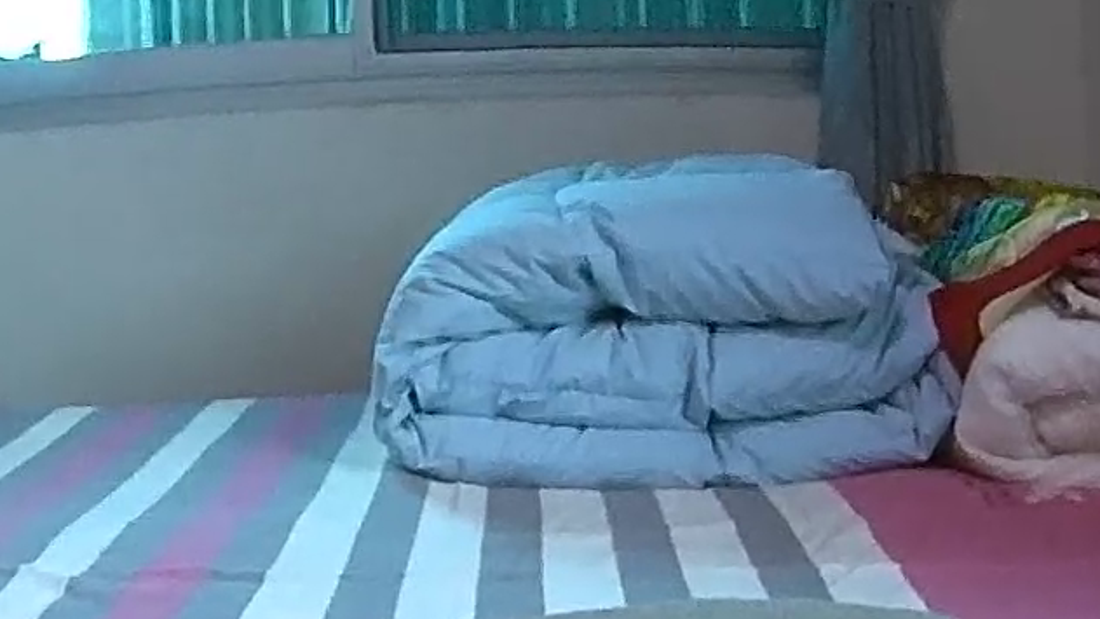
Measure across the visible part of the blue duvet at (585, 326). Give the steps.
Physical size: about 52.8 cm
Edges: (381, 336), (927, 311)
Size in the image = sqrt((927 - 381)^2 + (336 - 311)^2) = 547 px
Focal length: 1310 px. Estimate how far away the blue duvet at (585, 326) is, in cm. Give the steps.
Distance = focal length * physical size / size in the image = 1310 * 52.8 / 547 = 126.4 cm
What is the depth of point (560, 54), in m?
1.990
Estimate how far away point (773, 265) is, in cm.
114.9
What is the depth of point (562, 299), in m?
1.205
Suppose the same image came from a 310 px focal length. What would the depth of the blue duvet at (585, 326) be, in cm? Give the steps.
Distance = focal length * physical size / size in the image = 310 * 52.8 / 547 = 29.9 cm
